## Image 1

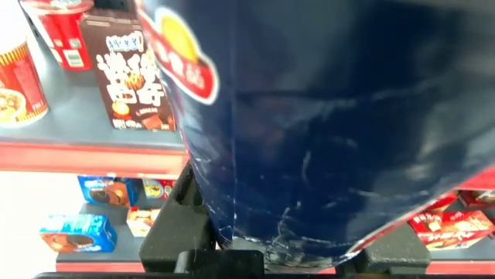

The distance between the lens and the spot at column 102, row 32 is 27 centimeters.
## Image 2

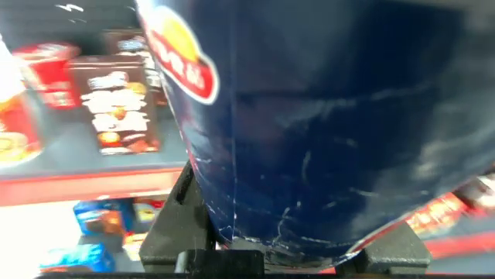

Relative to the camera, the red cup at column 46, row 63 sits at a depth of 44 centimeters.
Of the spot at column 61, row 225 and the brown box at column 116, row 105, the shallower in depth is the brown box at column 116, row 105.
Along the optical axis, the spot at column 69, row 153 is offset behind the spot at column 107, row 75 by 8 centimeters.
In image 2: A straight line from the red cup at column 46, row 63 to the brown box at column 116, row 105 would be 21 centimeters long.
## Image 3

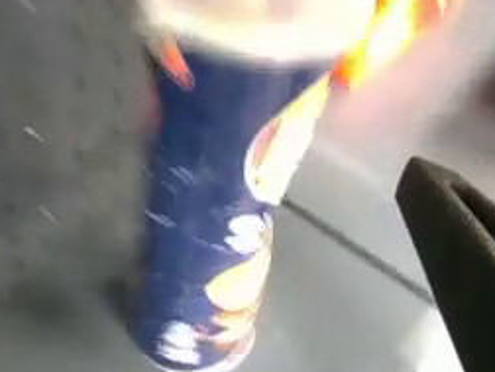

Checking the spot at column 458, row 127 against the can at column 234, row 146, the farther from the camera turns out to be the spot at column 458, row 127.
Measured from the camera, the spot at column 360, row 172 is 45 centimeters away.
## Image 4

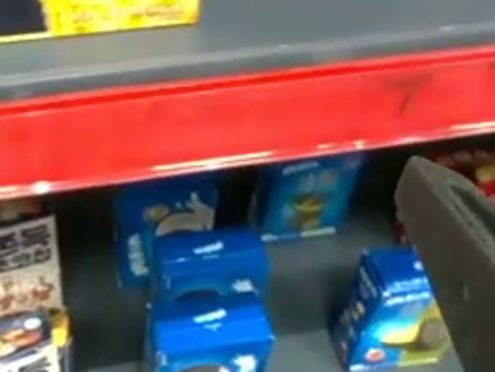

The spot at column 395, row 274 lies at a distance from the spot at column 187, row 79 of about 36 centimeters.
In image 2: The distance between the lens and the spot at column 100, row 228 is 70 centimeters.
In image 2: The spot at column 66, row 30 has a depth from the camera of 53 centimeters.
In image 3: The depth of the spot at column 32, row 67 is 25 centimeters.
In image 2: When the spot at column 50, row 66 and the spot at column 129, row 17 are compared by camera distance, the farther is the spot at column 129, row 17.
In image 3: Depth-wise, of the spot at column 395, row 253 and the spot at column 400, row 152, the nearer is the spot at column 395, row 253.
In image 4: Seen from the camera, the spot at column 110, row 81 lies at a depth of 27 centimeters.
